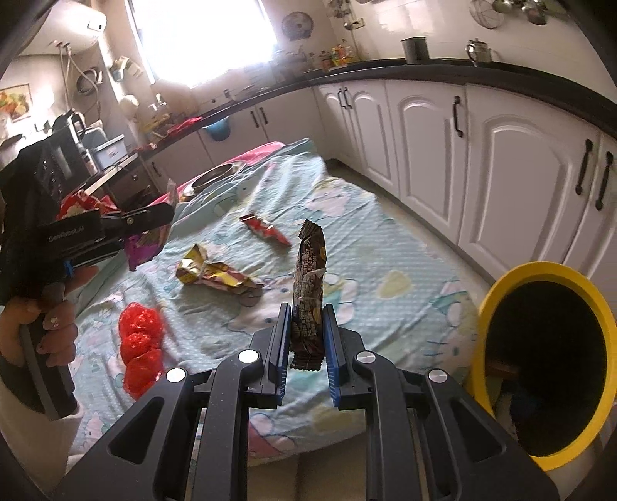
Question: whether pixel column 462, row 205 is farther from the viewer than the table at column 386, row 270
Answer: yes

Question: So is the dark brown chocolate-bar wrapper at column 308, row 285 further from the camera than 0.2 meters, would you say?
Answer: no

Question: Estimate depth: pixel column 408, row 301.
Answer: 0.199 meters

